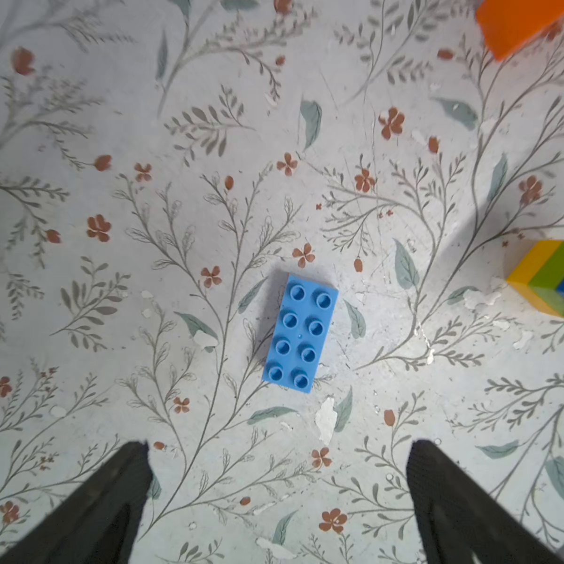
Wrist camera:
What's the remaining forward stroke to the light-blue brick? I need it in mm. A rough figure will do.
About 97 mm.
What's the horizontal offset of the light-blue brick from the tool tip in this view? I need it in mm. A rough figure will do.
Right by 8 mm.
